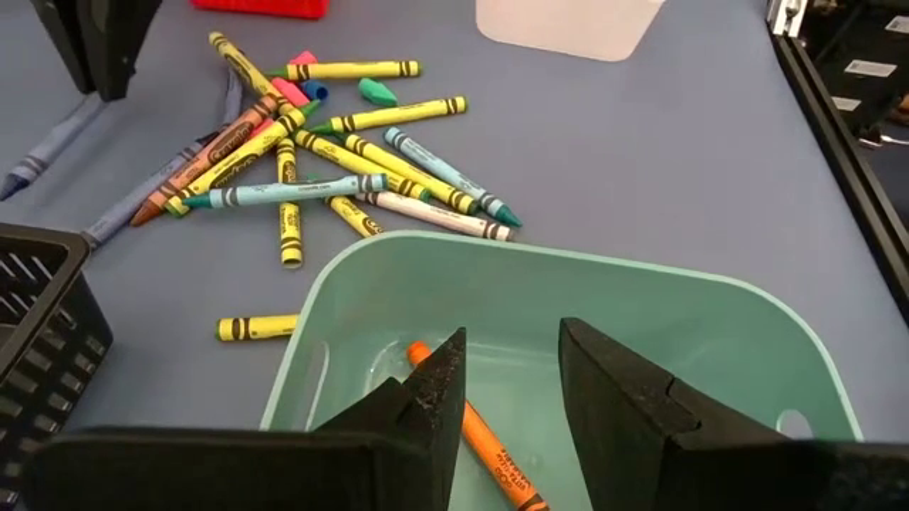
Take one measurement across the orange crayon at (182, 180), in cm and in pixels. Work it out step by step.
Actual size ≈ 9.2 cm
Endpoints: (131, 225), (275, 100)
Size in the image = √((275 - 131)² + (225 - 100)²) = 191 px
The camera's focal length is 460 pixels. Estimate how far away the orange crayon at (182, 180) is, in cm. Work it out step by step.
Depth = focal length · actual size / size in the image = 460 · 9.2 / 191 = 22.2 cm
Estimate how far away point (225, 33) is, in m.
0.30
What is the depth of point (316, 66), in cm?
26.8
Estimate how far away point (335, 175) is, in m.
0.24
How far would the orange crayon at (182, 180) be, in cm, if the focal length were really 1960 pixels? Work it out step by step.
Depth = focal length · actual size / size in the image = 1960 · 9.2 / 191 = 94.4 cm
